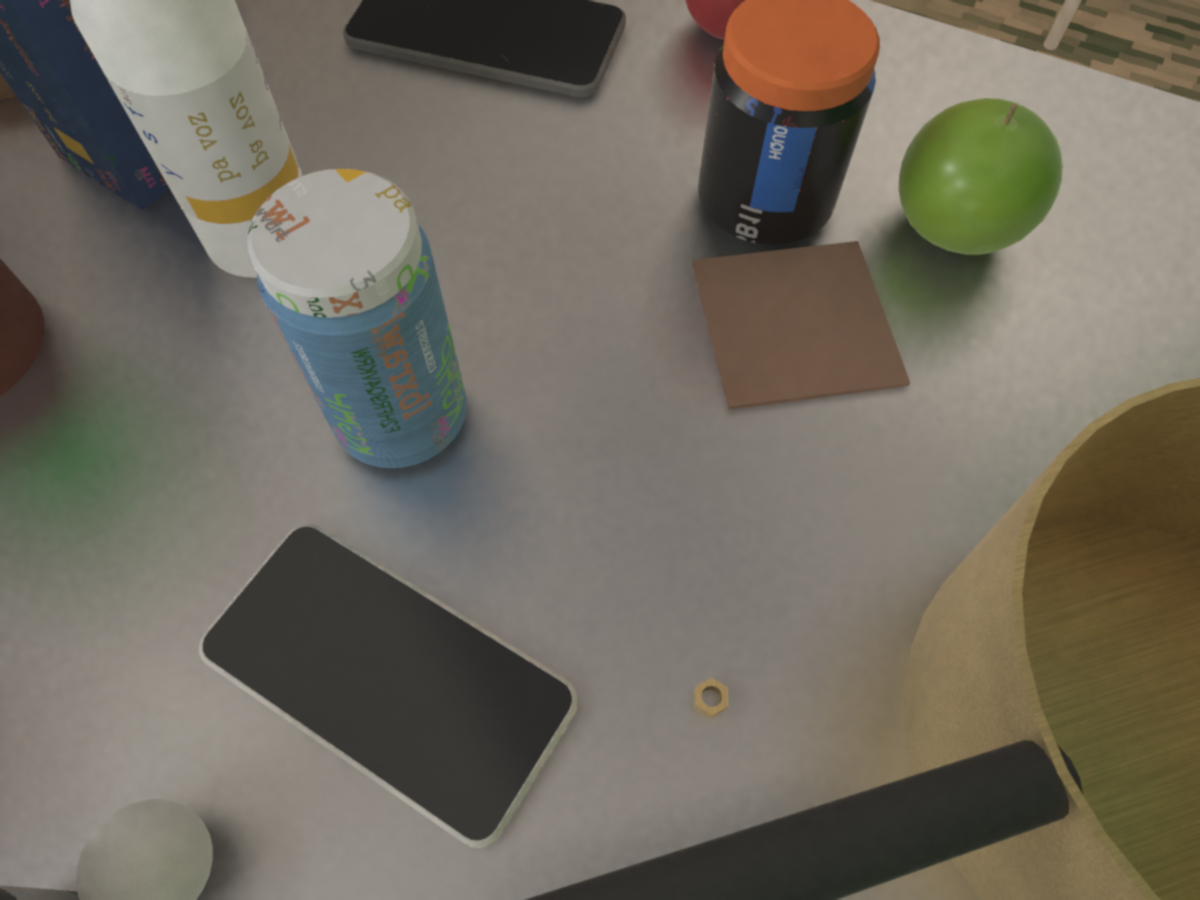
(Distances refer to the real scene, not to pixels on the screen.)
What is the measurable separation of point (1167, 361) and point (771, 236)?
0.667 feet

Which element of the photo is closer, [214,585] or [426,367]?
[426,367]

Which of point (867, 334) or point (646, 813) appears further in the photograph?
point (867, 334)

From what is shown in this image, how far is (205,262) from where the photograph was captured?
0.471 m

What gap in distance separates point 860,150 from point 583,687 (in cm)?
33.9

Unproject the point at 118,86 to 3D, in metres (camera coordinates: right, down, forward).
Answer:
(-0.195, -0.148, 0.367)

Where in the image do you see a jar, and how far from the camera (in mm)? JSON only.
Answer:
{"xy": [785, 116], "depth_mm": 401}

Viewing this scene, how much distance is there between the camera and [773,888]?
0.217m

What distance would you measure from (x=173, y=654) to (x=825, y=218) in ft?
1.217

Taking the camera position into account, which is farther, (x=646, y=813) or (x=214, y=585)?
(x=214, y=585)

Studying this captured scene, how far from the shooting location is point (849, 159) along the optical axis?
44.2 centimetres

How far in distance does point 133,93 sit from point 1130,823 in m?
0.483

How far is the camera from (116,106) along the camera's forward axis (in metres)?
0.442

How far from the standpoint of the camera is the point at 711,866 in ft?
0.713

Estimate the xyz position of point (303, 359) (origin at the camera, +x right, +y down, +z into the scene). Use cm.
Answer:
(-11.2, -3.4, 34.1)

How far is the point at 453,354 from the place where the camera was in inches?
15.11

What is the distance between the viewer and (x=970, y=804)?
23.6 centimetres

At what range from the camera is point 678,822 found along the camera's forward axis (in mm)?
345
